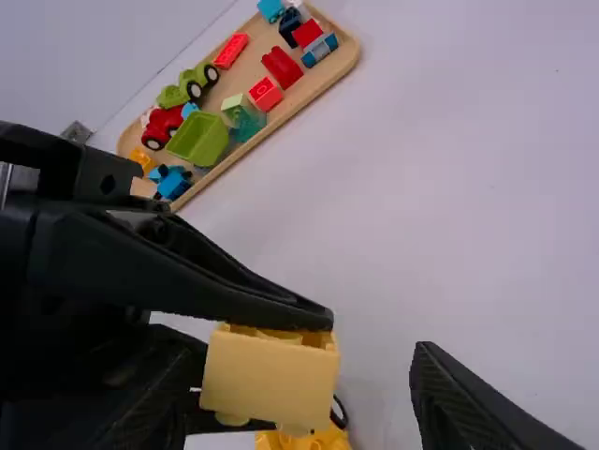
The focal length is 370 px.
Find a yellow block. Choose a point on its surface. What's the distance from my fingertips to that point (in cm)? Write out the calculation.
Where the fingertips would meet: at (303, 364), depth ≈ 9.5 cm
Yellow block: at (270, 378), depth ≈ 9.1 cm
Ahead = object depth - fingertip depth = 9.1 - 9.5 = -0.4 cm
Right of the fingertips ≈ -0.8 cm
Down from the fingertips ≈ 0.2 cm
Straight-line distance = sqrt(ahead^2 + right^2 + down^2) = sqrt((-0.4)^2 + (-0.8)^2 + 0.2^2) = 0.9 cm
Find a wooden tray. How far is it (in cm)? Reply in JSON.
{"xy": [348, 57], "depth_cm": 43.0}
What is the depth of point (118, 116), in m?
0.718
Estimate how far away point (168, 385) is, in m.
0.080
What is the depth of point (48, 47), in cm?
62.5
